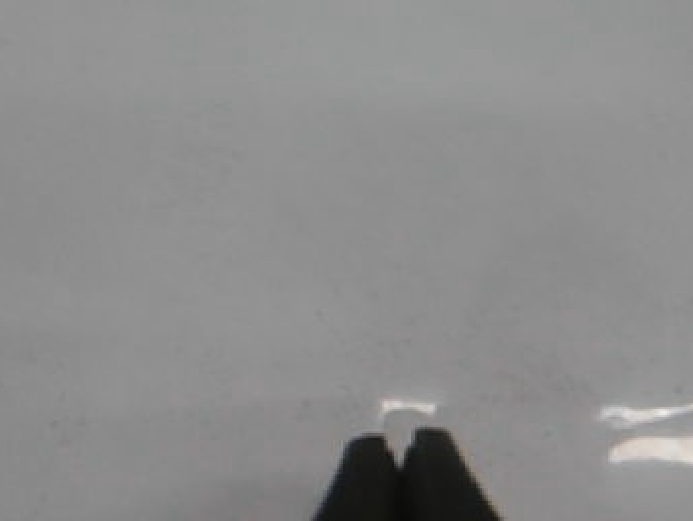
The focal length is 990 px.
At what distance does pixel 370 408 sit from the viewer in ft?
0.51

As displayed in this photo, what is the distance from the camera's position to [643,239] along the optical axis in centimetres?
15.1

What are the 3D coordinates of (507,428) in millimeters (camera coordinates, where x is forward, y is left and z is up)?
(151, -25, -26)

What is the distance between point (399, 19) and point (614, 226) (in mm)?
47

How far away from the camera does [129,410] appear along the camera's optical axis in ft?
0.53

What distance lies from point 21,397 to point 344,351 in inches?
2.06

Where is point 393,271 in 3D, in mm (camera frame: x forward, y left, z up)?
(156, -7, -2)

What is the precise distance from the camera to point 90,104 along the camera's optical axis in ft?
0.54

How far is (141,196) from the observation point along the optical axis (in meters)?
0.16

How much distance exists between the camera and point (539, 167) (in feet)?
0.50

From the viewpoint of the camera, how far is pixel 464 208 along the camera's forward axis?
155 mm

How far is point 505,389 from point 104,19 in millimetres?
88

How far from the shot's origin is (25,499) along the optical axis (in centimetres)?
15.9

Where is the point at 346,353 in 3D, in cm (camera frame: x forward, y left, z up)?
(15.6, 0.0, -1.4)

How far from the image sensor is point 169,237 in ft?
0.53

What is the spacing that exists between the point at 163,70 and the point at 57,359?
0.161 ft

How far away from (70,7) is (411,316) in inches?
2.96

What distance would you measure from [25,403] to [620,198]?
9.9 centimetres
